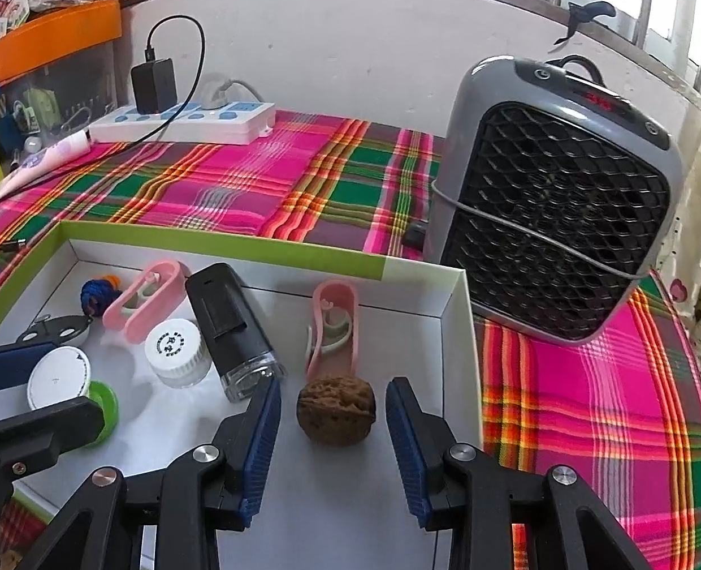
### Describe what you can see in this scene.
A black gripper reaches into a shallow white box with a green edge, which holds several small items, including pink clips and round caps. The box sits on a bright plaid cloth in pink, green, orange and yellow. Behind it are a grey appliance with a mesh front and a white power strip with a black adapter plugged in.

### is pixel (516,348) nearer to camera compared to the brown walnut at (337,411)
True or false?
false

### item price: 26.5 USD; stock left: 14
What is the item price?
The item price is 26.5 USD.

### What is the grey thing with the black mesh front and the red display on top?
A small portable heater

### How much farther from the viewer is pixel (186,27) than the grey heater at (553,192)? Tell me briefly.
10 in farther.

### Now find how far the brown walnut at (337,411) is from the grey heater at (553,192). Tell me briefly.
I get 5 in.

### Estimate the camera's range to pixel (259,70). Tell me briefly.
Maybe 17 in.

